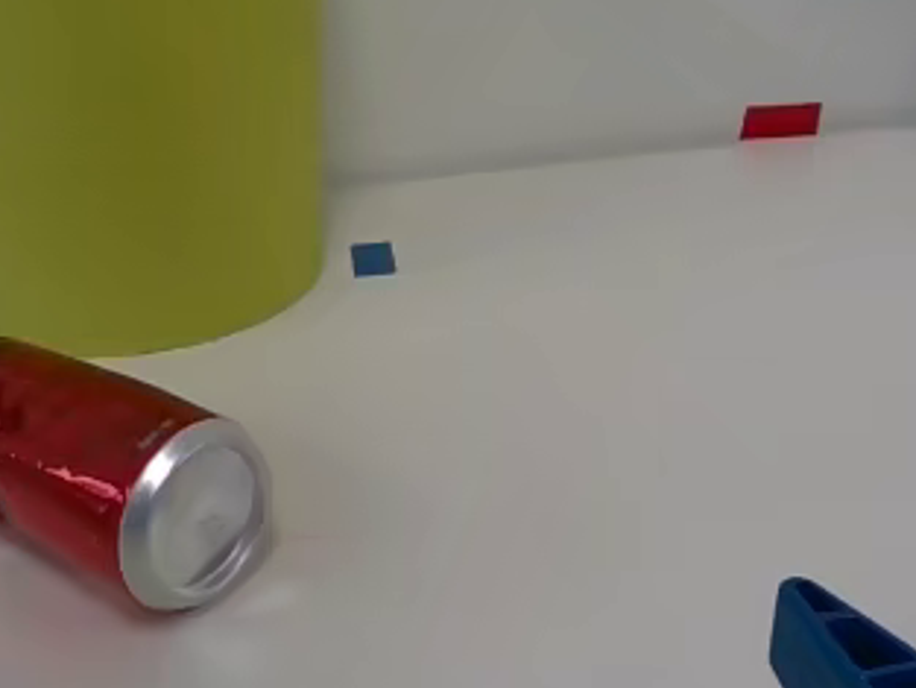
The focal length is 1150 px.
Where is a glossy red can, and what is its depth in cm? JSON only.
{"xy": [95, 466], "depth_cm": 29.4}
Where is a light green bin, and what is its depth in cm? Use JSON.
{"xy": [92, 30], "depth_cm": 39.1}
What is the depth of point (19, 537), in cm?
34.6
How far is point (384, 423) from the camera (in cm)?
39.0
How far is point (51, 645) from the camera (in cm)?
30.0
